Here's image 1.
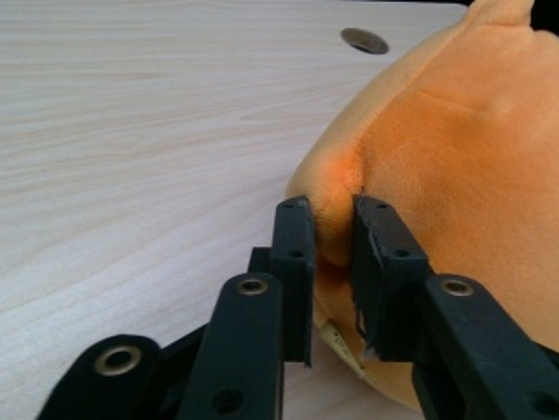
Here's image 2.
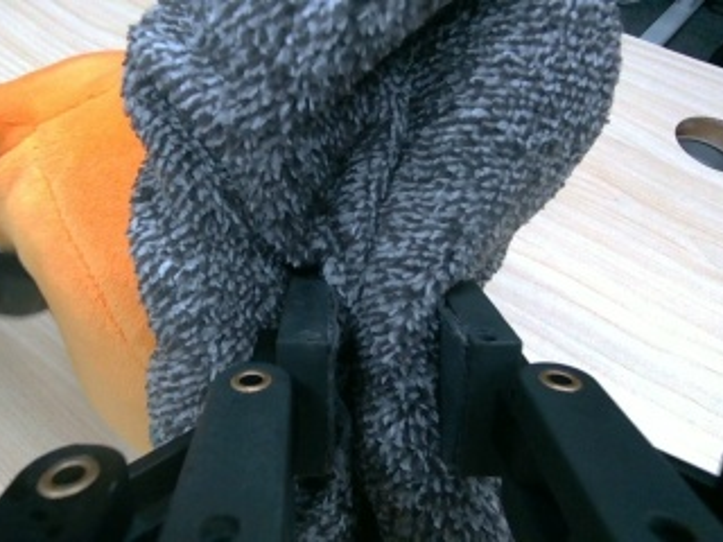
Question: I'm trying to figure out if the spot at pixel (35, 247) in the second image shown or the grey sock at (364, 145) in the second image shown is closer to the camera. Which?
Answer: The grey sock at (364, 145) in the second image shown.

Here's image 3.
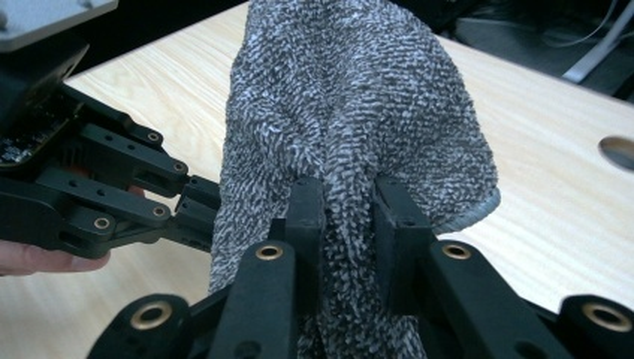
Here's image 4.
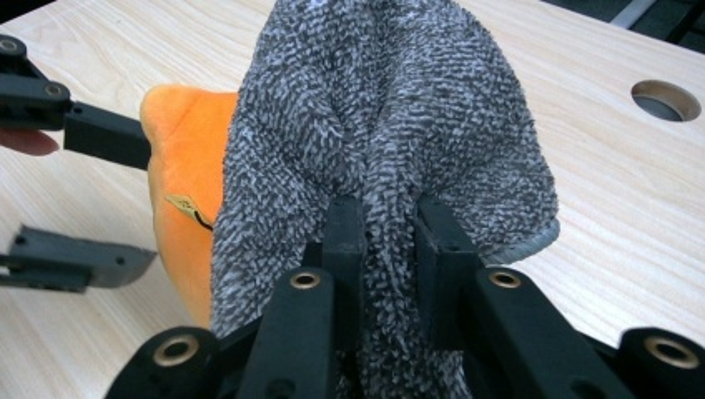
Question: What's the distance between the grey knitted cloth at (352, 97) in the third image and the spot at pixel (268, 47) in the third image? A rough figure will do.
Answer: 39 mm.

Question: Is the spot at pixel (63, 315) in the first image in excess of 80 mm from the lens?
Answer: Yes.

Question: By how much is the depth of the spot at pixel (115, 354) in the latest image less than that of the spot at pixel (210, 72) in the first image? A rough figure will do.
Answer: 87 mm.

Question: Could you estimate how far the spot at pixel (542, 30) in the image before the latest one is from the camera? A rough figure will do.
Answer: 1686 mm.

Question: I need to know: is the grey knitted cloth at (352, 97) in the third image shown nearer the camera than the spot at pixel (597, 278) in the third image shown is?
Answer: Yes.

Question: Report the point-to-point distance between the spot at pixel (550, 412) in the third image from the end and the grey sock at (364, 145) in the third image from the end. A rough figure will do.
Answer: 51 mm.

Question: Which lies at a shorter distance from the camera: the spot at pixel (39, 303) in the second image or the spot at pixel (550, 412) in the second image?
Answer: The spot at pixel (550, 412) in the second image.

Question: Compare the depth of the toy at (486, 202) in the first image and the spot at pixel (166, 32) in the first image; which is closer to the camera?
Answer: The toy at (486, 202) in the first image.

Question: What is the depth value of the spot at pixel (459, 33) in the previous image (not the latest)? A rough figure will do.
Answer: 1692 mm.

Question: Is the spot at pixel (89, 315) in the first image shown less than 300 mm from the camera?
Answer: Yes.

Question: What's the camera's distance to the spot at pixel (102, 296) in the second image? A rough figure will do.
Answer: 116 mm.

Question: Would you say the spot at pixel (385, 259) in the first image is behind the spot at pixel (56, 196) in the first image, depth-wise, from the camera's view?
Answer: No.

